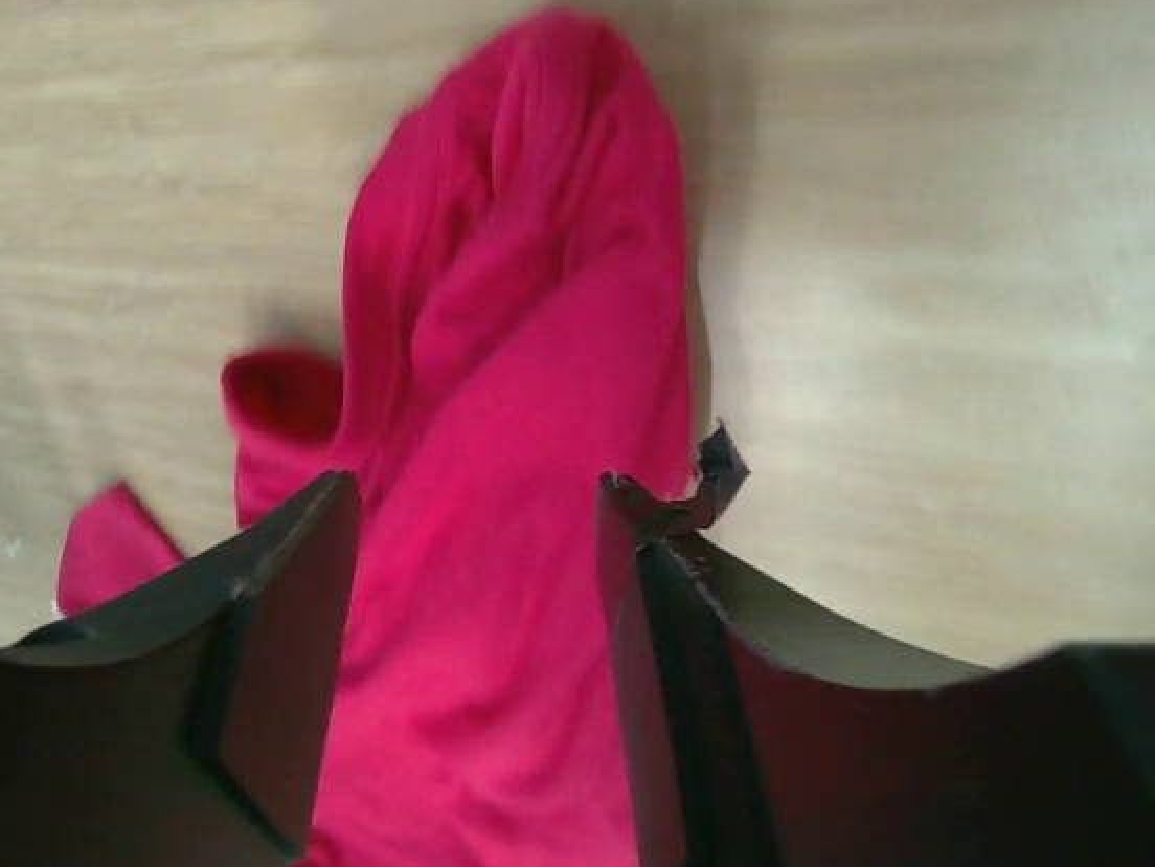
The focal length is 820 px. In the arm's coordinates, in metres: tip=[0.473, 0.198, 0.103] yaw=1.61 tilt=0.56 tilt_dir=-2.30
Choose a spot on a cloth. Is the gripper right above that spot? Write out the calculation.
Cloth: pixel (515, 369)
Spot straight below the gripper: (576, 360)
Offset right in the image ≈ -0.015 m
Offset up in the image ≈ -0.006 m
Image right, in the arm's axes = (cos(yaw), sin(yaw)) = (cos(1.61), sin(1.61)) = (-0.039, 0.999)
Image up, in the arm's axes = (-sin(yaw), cos(yaw)) = (-0.999, -0.039)
Move = offset right × image right + offset up × image up = -0.015 × (-0.039, 0.999) + (-0.006) × (-0.999, -0.039) = (0.007, -0.015) m
Target = tip + move = (0.473, 0.198) + (0.007, -0.015) = (0.480, 0.183) m
Length of the move = √(0.007² + (-0.015)²) = 0.017 m
Lined up (within 0.02 m)? 0.017 < 0.02, so yes
